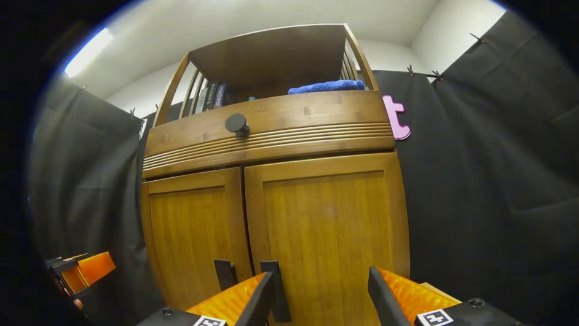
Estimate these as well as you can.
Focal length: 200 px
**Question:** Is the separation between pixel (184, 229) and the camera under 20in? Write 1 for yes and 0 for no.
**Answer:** 1

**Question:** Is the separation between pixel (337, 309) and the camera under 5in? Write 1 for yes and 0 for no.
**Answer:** 0

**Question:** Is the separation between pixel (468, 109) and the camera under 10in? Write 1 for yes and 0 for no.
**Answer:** 0

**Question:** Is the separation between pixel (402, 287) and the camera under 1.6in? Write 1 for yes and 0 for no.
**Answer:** 0

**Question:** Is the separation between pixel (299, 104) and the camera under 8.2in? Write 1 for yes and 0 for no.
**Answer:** 0

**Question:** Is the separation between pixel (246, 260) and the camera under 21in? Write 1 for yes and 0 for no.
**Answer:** 1

